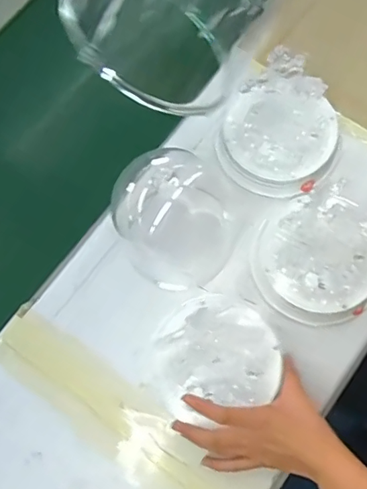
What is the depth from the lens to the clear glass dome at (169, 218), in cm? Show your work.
Opposite edges: (175, 147), (175, 290)
Physical span parallel to the image plane ≈ 15.6 cm
Span in pixels = 290 − 147 = 143 px
Focal length ≈ 510 px
Distance = focal length × physical span / span in pixels = 510 × 15.6 / 143 = 55.6 cm
